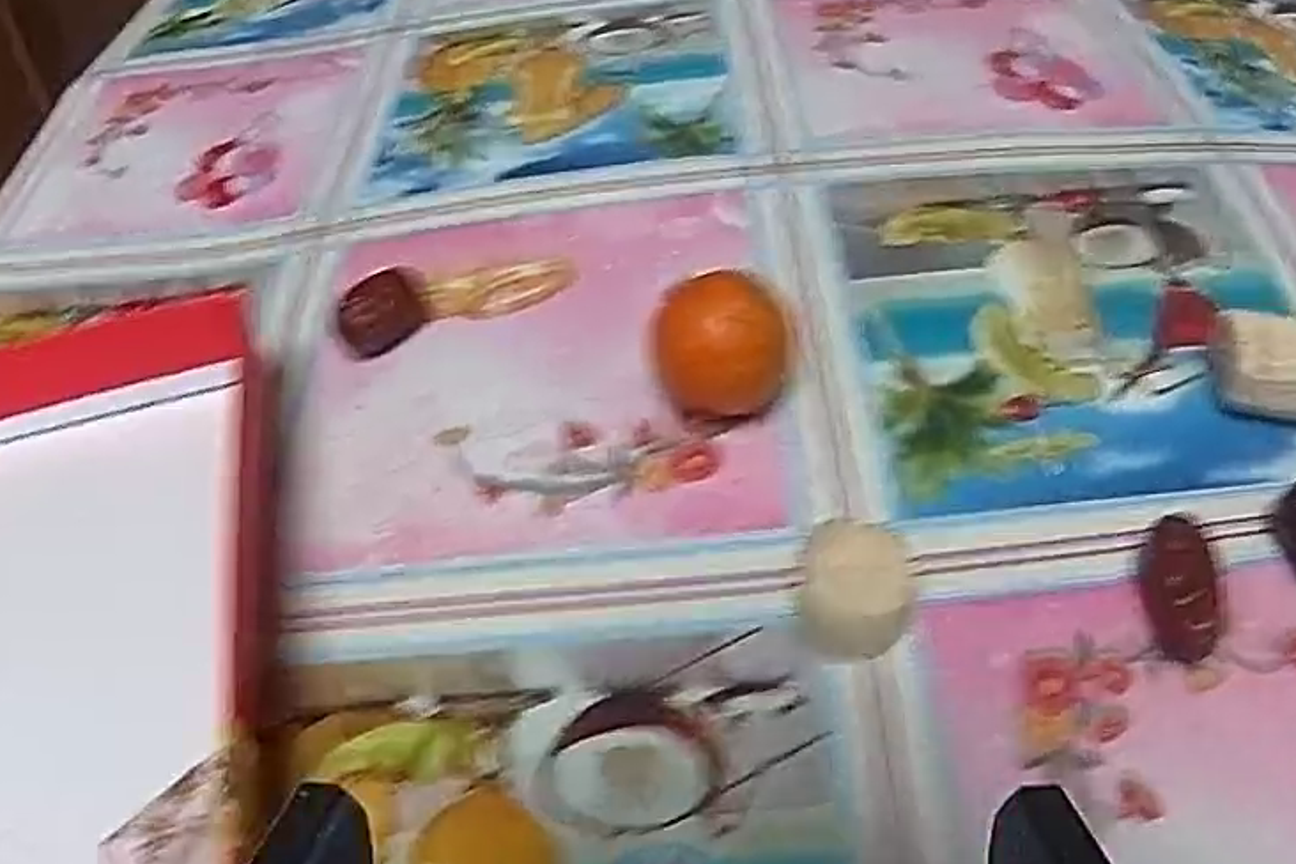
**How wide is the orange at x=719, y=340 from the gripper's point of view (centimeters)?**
About 3.3 centimeters

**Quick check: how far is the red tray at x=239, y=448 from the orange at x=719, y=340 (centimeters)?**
About 10.8 centimeters

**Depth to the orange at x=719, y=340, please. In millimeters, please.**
About 239 millimeters

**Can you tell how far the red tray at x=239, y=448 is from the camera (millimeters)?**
About 224 millimeters

